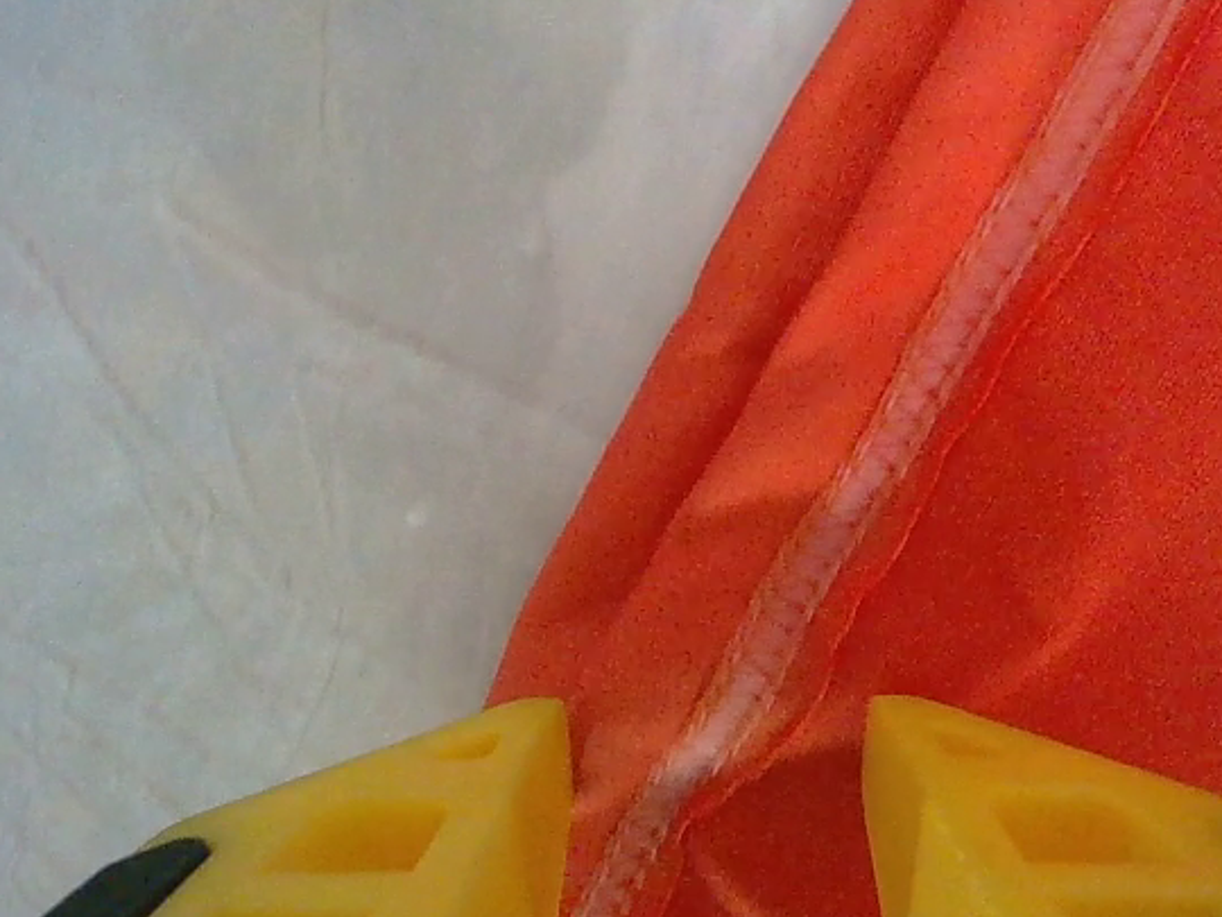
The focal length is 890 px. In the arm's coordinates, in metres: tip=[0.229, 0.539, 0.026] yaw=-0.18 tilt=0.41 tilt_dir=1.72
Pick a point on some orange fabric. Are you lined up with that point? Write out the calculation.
Orange fabric: pixel (1150, 551)
Going straight down, the gripper lands at: (717, 732)
Offset right in the image ≈ 0.044 m
Offset up in the image ≈ 0.020 m
Image right, in the arm's axes = (cos(yaw), sin(yaw)) = (cos(-0.18), sin(-0.18)) = (0.984, -0.179)
Image up, in the arm's axes = (-sin(yaw), cos(yaw)) = (0.179, 0.984)
Move = offset right × image right + offset up × image up = 0.044 × (0.984, -0.179) + 0.020 × (0.179, 0.984) = (0.047, 0.012) m
Goal = tip + move = (0.229, 0.539) + (0.047, 0.012) = (0.276, 0.551) m
Length of the move = √(0.047² + 0.012²) = 0.049 m
Lined up (within 0.02 m)? 0.049 ≥ 0.02, so no
